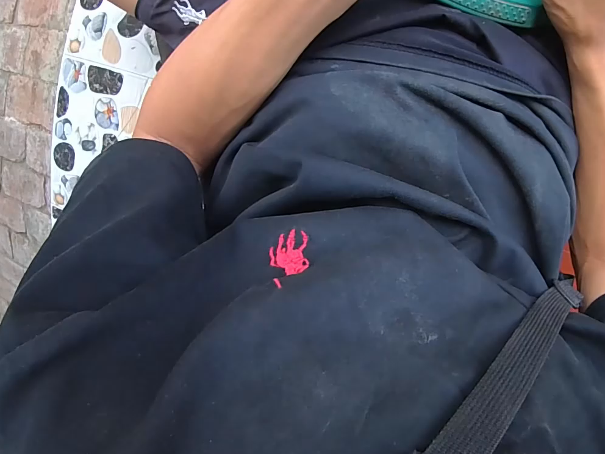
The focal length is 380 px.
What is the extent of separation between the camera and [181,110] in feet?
0.809

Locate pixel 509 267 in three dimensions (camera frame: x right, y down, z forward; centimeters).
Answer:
(13.5, 2.8, 22.1)

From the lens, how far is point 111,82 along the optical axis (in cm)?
54.8

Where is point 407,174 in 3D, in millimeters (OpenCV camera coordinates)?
(62, -31, 214)

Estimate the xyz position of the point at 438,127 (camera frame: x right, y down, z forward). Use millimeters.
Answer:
(79, -60, 208)

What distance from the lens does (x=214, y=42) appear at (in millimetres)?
215

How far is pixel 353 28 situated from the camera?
0.232m

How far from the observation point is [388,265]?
18.0 cm

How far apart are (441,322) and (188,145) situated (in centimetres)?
20.9

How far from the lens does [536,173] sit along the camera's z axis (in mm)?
207

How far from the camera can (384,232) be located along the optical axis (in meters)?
0.201

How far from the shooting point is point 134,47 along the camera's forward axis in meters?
0.518

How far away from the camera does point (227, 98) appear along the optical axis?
24.2cm

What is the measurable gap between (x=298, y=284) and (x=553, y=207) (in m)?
0.182
